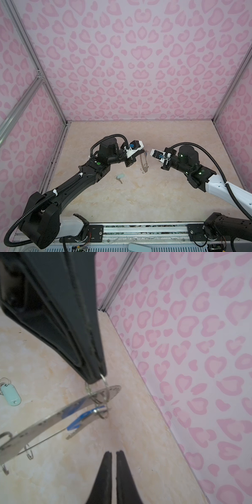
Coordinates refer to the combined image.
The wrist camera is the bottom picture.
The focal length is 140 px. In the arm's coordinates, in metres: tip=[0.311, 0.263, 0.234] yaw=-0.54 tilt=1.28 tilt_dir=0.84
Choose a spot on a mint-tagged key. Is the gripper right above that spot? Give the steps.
Mint-tagged key: pixel (9, 393)
Where the gripper would land: (39, 496)
Offset right in the picture ≈ -0.113 m
Offset up in the picture ≈ 0.144 m
Picture right, in the arm's axes = (cos(yaw), sin(yaw)) = (cos(-0.54), sin(-0.54)) = (0.858, -0.514)
Picture up, in the arm's axes = (-sin(yaw), cos(yaw)) = (0.514, 0.858)
Move = offset right × picture right + offset up × picture up = -0.113 × (0.858, -0.514) + 0.144 × (0.514, 0.858) = (-0.023, 0.182) m
Target = tip + move = (0.311, 0.263) + (-0.023, 0.182) = (0.288, 0.445) m
Distance to move = √((-0.023)² + 0.182²) = 0.183 m
Lined up (within 0.02 m)? 0.183 ≥ 0.02, so no
